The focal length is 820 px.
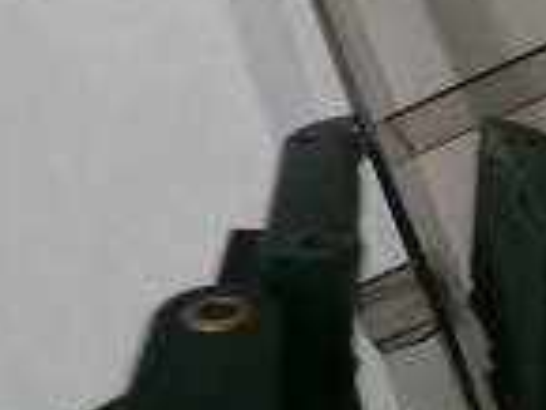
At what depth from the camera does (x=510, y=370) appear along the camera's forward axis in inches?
3.25

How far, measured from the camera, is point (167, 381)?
6.3 centimetres

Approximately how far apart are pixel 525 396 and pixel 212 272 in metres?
0.092

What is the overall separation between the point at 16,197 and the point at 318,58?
7.3cm

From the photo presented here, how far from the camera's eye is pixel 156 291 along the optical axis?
0.167m

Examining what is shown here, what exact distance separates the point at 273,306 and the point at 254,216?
94 millimetres

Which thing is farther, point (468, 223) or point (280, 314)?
point (468, 223)

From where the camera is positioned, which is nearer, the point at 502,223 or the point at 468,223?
the point at 502,223

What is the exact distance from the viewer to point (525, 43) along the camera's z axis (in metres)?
0.152

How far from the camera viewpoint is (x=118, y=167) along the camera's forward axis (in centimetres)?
17.7

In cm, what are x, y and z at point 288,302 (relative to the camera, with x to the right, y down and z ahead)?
(0.1, 0.9, 7.4)

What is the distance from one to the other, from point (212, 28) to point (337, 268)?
0.375 ft

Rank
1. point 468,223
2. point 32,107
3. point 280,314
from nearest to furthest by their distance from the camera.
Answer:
point 280,314 < point 468,223 < point 32,107

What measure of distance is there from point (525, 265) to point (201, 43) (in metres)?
0.115

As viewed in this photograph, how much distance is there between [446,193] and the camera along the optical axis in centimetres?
14.9

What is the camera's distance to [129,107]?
17.9 centimetres

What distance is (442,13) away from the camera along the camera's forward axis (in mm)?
160

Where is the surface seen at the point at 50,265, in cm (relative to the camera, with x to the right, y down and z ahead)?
(-4.6, 1.2, 17.7)

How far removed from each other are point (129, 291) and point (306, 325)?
0.329 ft

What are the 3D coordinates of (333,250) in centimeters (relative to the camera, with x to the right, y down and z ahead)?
(0.6, 0.4, 7.4)

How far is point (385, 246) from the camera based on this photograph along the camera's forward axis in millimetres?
155

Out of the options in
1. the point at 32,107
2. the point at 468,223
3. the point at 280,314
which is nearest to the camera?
the point at 280,314
